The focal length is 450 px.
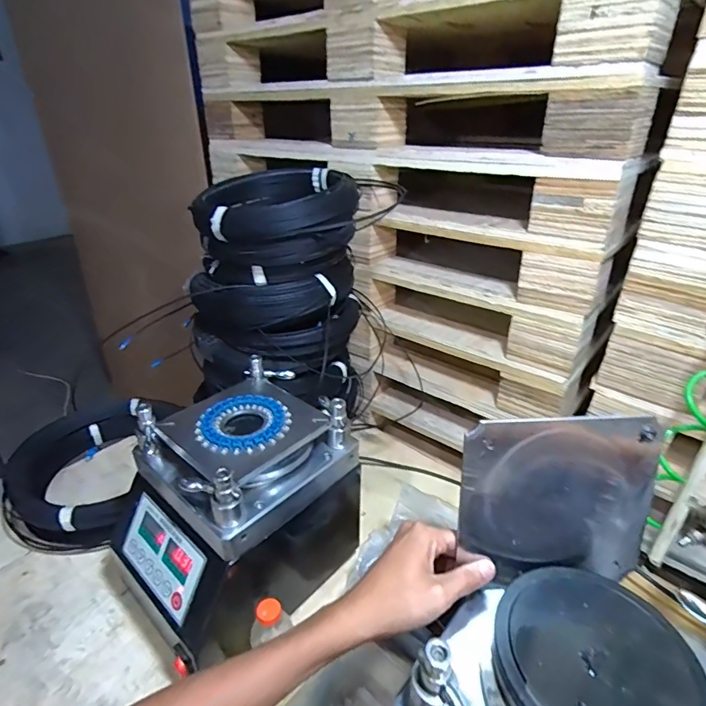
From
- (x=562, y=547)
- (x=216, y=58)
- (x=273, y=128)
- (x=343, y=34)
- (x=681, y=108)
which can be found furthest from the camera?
(x=273, y=128)

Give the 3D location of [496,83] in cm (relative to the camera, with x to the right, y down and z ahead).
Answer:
(22.7, -42.4, 71.5)

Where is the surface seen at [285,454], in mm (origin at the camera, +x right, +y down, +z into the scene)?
(-83, 123, 553)

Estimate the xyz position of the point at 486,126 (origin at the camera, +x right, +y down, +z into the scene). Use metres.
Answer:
(0.337, -0.571, 1.143)

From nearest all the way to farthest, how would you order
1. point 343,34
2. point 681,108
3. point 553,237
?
point 681,108 < point 553,237 < point 343,34

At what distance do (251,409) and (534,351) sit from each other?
0.519m

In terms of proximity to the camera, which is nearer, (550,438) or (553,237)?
(550,438)

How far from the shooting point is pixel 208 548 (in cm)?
52.2

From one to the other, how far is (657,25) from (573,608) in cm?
69.3

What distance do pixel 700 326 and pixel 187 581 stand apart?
0.751 metres

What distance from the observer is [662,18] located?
1.930 ft

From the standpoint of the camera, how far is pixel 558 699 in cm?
31.9

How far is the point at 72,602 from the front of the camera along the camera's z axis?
65.6cm

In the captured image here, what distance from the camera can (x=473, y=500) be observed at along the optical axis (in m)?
0.392

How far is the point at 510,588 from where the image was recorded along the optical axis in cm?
39.4

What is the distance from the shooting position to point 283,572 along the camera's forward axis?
2.319 ft

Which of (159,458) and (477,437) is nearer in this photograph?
(477,437)

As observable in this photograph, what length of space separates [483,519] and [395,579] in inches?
3.61

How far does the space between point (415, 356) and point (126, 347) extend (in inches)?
31.76

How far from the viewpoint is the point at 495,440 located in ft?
1.241

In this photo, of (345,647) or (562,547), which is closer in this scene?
(345,647)

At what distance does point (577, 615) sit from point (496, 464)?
5.39 inches

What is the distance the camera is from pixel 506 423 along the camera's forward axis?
0.374m
